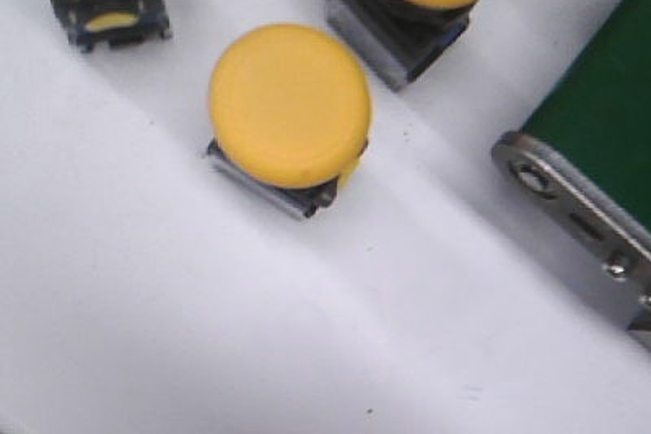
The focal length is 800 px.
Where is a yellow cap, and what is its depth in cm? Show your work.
Pixel: (290, 108)
Endpoints: (290, 25), (290, 187)
Span in pixels = 187 - 25 = 162 px
Physical span ≈ 3.8 cm
Depth = focal length × physical span / span in pixels = 800 × 3.8 / 162 = 18.8 cm
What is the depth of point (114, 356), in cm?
25.4
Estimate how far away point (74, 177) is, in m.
0.252
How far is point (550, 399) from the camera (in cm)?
28.1
